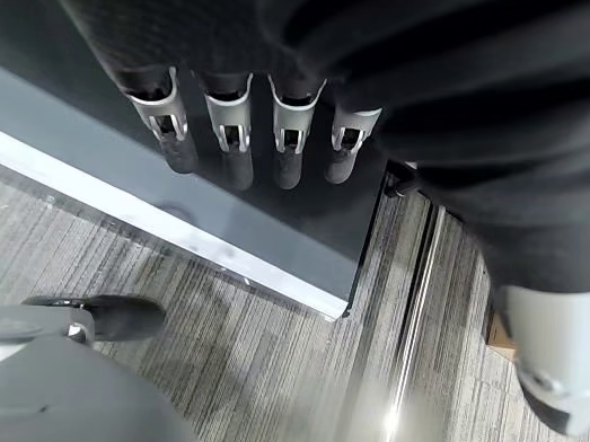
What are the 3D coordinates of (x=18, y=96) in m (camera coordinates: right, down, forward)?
(-0.298, -0.134, 0.381)

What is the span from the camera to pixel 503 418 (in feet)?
2.357

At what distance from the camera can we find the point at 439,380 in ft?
2.213

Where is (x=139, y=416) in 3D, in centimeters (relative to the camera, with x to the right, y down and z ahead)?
(-7.7, 9.7, 17.0)

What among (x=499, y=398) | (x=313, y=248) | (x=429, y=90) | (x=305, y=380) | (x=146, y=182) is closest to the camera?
(x=429, y=90)

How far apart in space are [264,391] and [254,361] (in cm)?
5.2

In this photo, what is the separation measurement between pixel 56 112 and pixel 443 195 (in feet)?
1.467

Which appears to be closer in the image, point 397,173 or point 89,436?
point 89,436

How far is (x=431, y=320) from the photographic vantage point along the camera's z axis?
696 millimetres

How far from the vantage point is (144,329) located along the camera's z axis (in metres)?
0.489

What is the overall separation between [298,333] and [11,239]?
0.439 meters

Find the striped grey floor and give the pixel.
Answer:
(258, 351)

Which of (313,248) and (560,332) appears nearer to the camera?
(560,332)

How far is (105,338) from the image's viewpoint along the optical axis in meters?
0.462

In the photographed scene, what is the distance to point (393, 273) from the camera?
70.5 centimetres

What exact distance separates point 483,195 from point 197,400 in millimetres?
554

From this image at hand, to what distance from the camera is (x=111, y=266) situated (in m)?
0.496

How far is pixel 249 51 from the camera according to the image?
0.253ft
